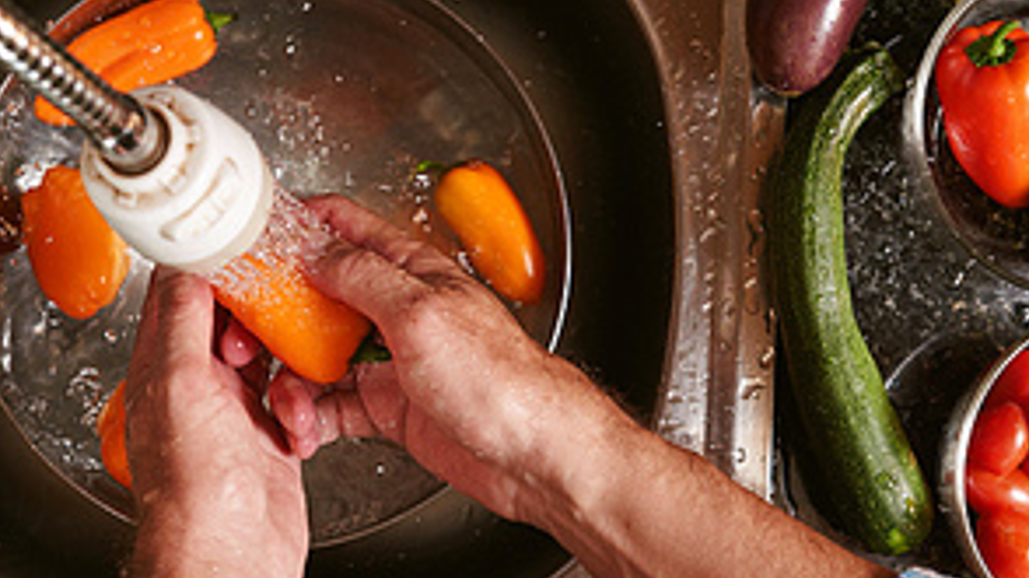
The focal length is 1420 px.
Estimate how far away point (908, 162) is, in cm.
62.4
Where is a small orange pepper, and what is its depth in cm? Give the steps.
Pixel: (141, 47)
Opposite edges: (33, 106), (208, 15)
Apparent size = sqrt((208 - 33)^2 + (106 - 15)^2) = 197 px
True size: about 8.8 cm
Depth = focal length * true size / apparent size = 1420 * 8.8 / 197 = 63.4 cm
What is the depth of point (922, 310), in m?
0.636
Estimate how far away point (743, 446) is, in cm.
60.6
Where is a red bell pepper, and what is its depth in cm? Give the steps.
Pixel: (1002, 110)
Opposite edges: (985, 22), (1020, 208)
Apparent size = sqrt((1020 - 985)^2 + (208 - 22)^2) = 189 px
True size: about 8.0 cm
Depth = focal length * true size / apparent size = 1420 * 8.0 / 189 = 60.1 cm
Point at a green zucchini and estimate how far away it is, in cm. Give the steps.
Pixel: (827, 320)
Opposite edges: (810, 92), (866, 548)
Apparent size = sqrt((866 - 810)^2 + (548 - 92)^2) = 459 px
True size: about 19.2 cm
Depth = focal length * true size / apparent size = 1420 * 19.2 / 459 = 59.4 cm
